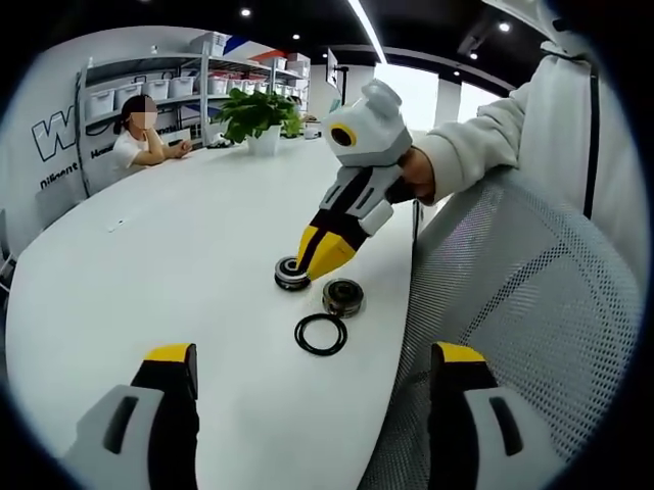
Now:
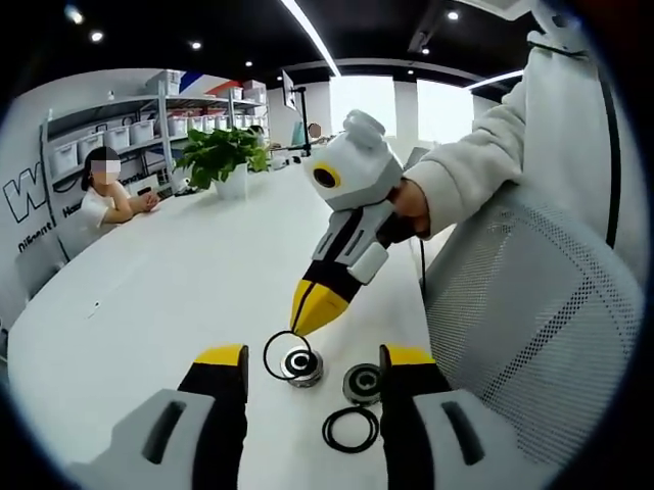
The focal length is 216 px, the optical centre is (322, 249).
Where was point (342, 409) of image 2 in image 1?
[316, 314]
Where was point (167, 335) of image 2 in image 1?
[182, 243]
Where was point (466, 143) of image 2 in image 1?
[471, 125]
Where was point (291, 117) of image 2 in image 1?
[331, 94]
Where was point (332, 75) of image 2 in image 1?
[378, 61]
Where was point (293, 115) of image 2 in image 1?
[333, 93]
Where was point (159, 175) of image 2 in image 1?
[192, 129]
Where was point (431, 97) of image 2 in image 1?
[474, 102]
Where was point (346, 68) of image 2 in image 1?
[393, 57]
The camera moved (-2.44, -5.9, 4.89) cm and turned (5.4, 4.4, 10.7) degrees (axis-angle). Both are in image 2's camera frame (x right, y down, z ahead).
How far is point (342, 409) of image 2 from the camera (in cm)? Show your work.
Match in image 1: (316, 314)
Lens distortion: too large to triangulate
Depth by eye ≈ 15.7 cm
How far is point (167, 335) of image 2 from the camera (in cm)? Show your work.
Match in image 1: (182, 243)
Lens distortion: too large to triangulate
Depth by eye ≈ 22.7 cm
